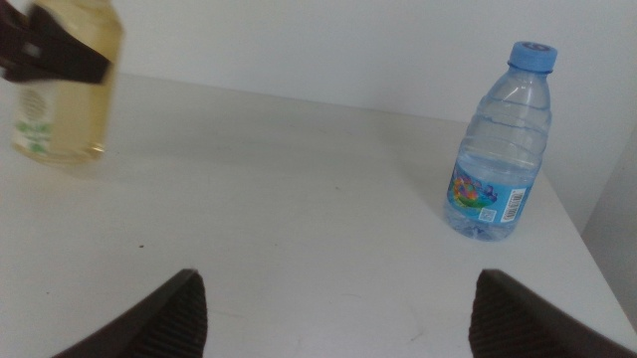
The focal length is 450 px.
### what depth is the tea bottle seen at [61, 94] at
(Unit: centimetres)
Approximately 34.1 cm.

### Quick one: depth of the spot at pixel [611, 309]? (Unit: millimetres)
The camera is 343 mm from the spot at pixel [611, 309].

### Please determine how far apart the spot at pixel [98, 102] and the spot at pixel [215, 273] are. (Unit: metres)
I'd say 0.168 m.

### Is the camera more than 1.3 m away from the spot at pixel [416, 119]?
no

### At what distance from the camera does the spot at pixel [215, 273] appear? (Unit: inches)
13.3 in or so.

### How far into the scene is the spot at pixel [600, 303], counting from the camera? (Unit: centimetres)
Roughly 34.8 cm from the viewpoint.

